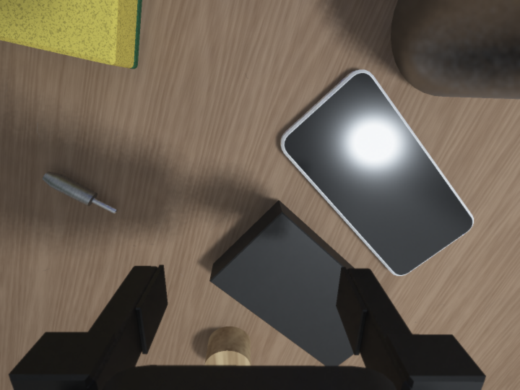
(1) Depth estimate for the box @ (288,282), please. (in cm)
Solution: 21.3
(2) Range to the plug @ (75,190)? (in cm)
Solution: 19.7
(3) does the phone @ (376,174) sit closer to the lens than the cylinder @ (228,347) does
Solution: Yep
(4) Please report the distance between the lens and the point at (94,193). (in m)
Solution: 0.202
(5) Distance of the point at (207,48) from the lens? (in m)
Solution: 0.179
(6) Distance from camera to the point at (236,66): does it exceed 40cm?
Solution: Nope
